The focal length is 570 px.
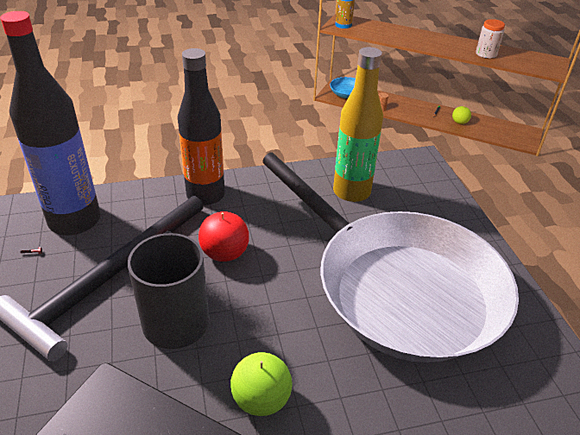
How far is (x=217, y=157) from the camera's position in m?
0.815

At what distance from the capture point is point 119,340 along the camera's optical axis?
0.669 meters

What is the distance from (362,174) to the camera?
84.3 cm

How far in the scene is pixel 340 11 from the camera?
6.929 ft

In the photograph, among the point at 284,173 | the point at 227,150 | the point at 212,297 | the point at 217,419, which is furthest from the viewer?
the point at 227,150

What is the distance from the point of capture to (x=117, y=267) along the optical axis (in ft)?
2.409

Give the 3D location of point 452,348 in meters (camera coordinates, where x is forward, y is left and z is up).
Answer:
(0.672, -0.192, -0.154)

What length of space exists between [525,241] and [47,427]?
151.7cm

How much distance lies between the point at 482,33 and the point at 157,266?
166.3 centimetres

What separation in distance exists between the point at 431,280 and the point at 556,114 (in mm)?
1858

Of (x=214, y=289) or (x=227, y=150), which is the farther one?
(x=227, y=150)

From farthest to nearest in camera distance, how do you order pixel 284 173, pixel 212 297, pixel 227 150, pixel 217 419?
pixel 227 150, pixel 284 173, pixel 212 297, pixel 217 419

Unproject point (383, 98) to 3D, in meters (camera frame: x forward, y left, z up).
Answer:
(2.225, -0.366, 0.465)

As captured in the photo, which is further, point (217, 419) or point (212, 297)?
point (212, 297)

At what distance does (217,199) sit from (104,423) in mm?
379

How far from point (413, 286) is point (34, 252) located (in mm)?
513

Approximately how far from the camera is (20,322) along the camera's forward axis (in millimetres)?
653

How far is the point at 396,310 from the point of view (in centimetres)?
71.3

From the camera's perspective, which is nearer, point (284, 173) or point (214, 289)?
point (214, 289)

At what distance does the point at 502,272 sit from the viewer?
0.721 m

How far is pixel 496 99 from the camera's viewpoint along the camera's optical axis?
2.383m

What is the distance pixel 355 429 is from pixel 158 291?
0.253 metres

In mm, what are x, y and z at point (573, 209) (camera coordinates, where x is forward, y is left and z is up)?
(1858, -921, 27)
